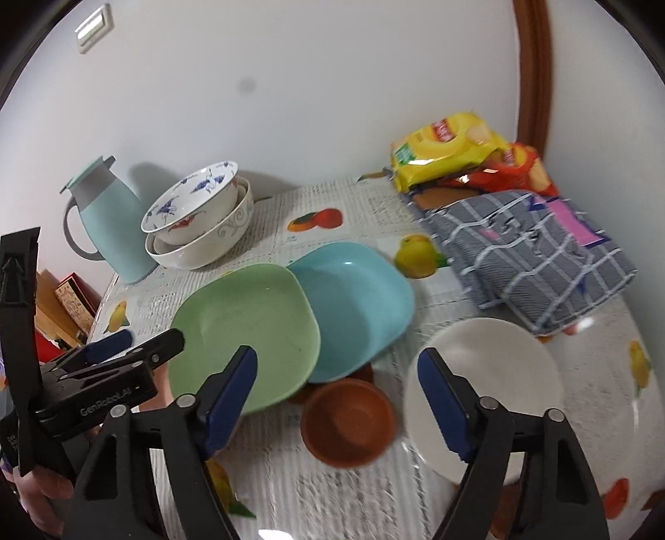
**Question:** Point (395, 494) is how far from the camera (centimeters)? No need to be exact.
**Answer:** 15

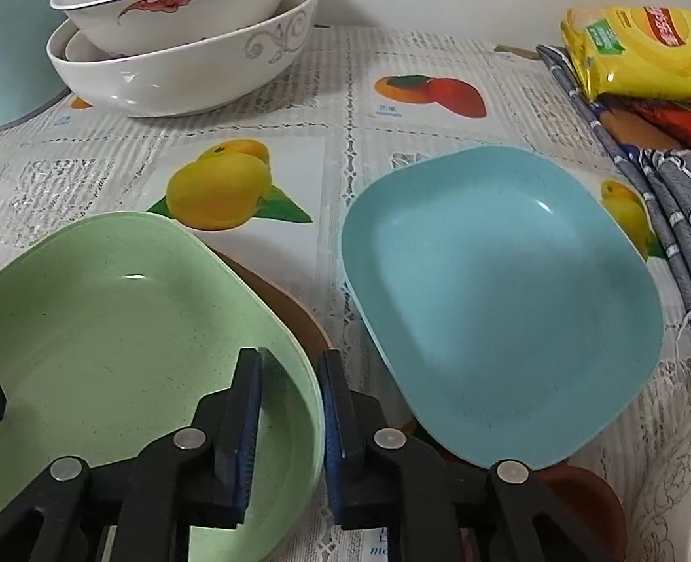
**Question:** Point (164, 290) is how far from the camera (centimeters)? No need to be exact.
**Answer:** 15

